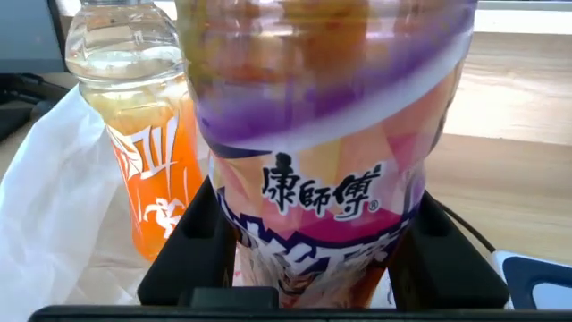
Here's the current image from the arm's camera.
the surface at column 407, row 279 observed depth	8.2 centimetres.
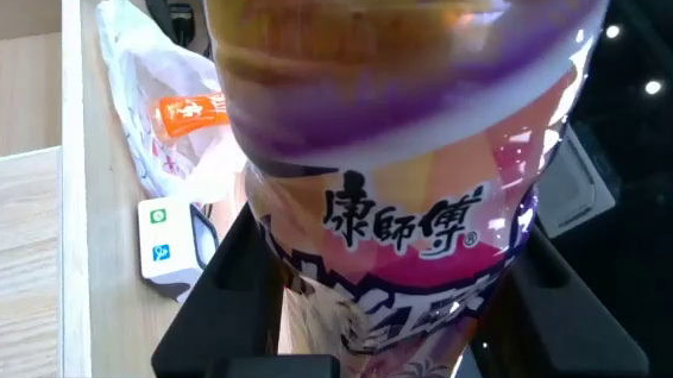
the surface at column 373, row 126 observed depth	5.6 centimetres.
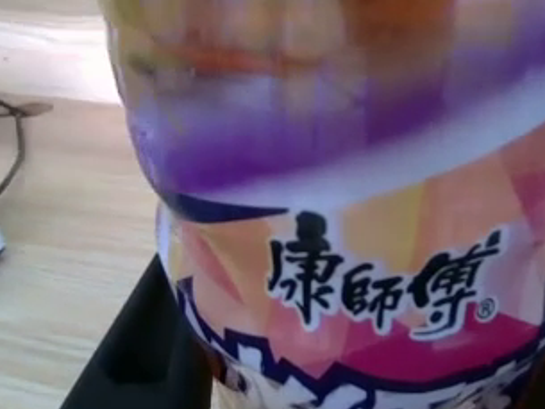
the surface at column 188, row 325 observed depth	9.0 centimetres.
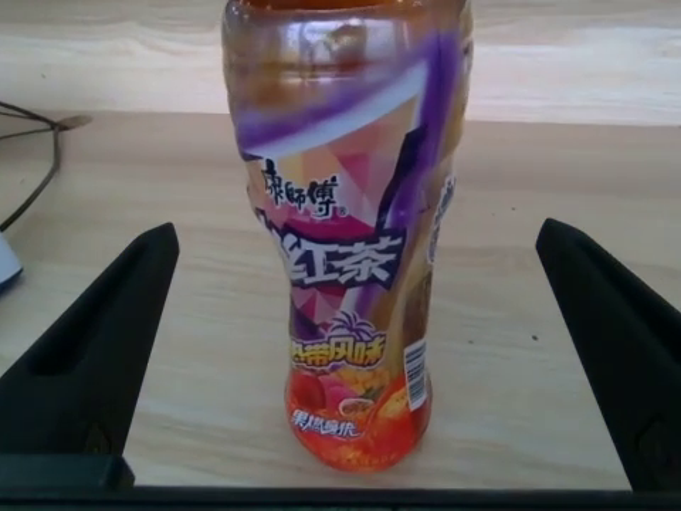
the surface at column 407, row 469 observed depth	19.9 centimetres.
